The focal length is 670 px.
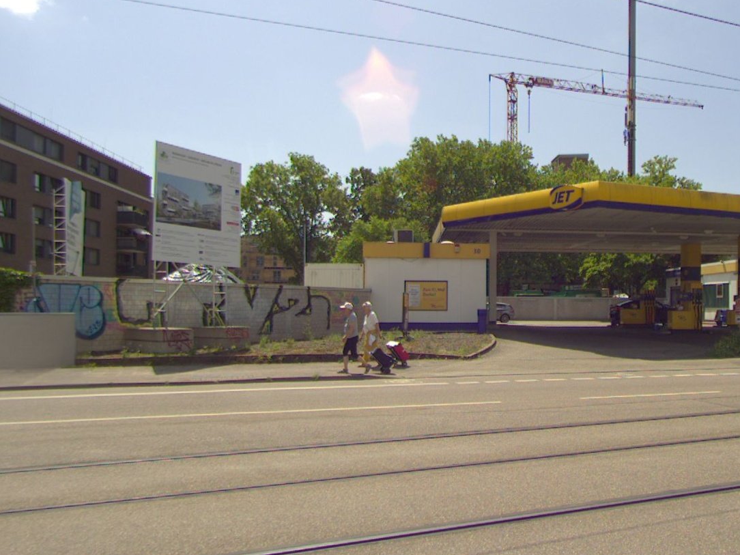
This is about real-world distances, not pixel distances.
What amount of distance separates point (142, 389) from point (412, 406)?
5155 millimetres

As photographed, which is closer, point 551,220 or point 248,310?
point 248,310

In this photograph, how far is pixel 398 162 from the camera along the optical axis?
74573 mm

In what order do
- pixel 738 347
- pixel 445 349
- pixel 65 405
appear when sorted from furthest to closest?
pixel 738 347 → pixel 445 349 → pixel 65 405

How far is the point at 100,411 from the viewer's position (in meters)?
9.37

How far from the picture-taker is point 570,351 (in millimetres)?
19927

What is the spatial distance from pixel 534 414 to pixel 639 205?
61.4ft

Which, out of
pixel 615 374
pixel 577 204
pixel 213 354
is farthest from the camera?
pixel 577 204

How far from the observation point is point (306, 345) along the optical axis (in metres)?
18.1

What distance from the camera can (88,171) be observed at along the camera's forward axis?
75.6 metres

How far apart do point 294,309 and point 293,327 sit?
60cm

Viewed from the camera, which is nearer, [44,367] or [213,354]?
[44,367]

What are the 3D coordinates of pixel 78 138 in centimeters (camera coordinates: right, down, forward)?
(-2949, -1365, 7338)

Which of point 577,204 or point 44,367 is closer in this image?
point 44,367

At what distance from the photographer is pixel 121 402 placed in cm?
1027

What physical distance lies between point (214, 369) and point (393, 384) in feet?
15.2

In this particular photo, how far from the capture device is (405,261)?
2818 centimetres

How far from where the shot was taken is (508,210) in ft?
86.7

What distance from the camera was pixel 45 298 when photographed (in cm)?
1736

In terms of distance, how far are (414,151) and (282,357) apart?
185 ft

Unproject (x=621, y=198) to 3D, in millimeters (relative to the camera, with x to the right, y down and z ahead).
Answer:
(8932, -2721, 23013)

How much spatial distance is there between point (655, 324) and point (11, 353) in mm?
25894

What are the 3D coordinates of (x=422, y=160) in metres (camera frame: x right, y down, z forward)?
(5.75, -11.86, 71.14)
